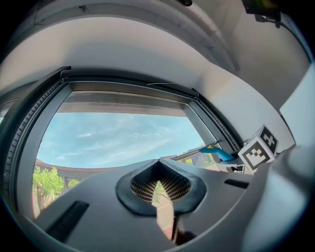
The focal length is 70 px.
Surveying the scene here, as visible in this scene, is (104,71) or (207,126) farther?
(207,126)

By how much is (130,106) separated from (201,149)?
0.41 metres

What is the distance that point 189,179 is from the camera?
0.182ft

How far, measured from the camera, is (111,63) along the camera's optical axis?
27.9cm

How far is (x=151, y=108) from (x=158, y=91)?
0.13 meters

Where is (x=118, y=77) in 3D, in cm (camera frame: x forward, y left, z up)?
(26.2, 16.2, 19.5)

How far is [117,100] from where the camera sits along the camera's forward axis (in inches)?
14.73

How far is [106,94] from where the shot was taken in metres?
0.33

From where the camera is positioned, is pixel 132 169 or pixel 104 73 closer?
pixel 132 169

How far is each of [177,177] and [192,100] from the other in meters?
0.57

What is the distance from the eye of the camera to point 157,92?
40.0 cm

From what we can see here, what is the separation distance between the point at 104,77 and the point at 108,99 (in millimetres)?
137

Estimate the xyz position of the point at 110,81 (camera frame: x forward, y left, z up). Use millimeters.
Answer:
(240, 184, 165)

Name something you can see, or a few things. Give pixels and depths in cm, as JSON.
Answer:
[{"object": "squeegee", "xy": [217, 151], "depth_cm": 21.5}]

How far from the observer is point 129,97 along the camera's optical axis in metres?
0.39

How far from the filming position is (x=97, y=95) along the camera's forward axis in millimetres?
305

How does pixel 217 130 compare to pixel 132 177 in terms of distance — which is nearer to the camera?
pixel 132 177

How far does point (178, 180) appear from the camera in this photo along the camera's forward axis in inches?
2.65
